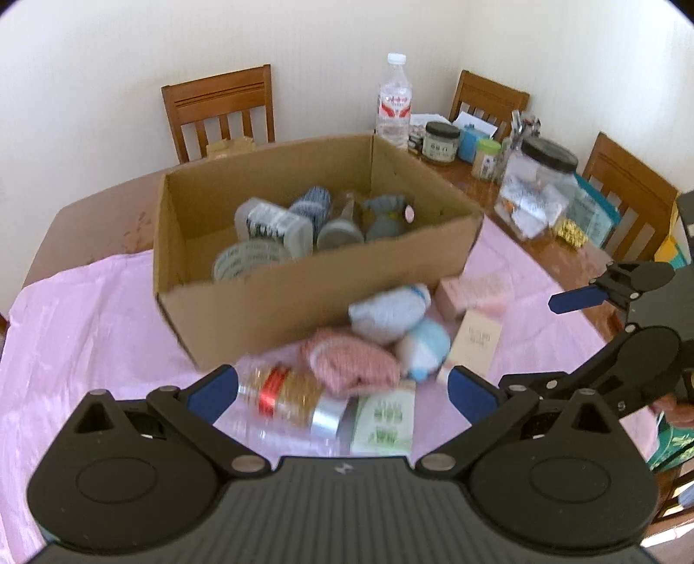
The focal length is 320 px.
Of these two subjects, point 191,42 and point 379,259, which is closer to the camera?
point 379,259

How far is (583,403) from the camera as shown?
0.237 feet

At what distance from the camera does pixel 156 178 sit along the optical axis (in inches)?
22.01

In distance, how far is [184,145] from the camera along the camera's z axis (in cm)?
93.2

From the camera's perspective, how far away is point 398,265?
272mm

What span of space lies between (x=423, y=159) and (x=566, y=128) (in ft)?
2.45

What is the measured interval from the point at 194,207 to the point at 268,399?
0.900 ft

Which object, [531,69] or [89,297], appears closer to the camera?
[89,297]

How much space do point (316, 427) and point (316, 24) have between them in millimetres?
1256

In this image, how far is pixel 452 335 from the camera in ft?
1.01

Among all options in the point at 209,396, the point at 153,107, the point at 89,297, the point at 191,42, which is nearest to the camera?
the point at 209,396

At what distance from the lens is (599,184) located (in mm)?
784

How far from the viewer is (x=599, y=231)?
59.7 cm

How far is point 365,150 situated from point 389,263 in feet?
0.77

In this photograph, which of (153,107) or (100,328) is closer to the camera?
(100,328)

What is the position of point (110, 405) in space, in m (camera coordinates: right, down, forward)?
(-0.068, 0.033, 0.072)

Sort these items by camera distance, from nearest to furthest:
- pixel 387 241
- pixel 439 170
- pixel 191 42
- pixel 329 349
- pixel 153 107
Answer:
pixel 329 349, pixel 387 241, pixel 439 170, pixel 191 42, pixel 153 107

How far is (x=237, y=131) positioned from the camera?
1.02m

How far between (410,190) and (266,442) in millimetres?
323

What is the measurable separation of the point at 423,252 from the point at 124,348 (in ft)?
1.04

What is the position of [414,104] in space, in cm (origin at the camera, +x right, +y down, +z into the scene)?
(32.5, -85.1, 126.9)

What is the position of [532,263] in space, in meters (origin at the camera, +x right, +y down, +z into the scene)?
(0.265, -0.040, 0.397)

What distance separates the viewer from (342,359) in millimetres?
212
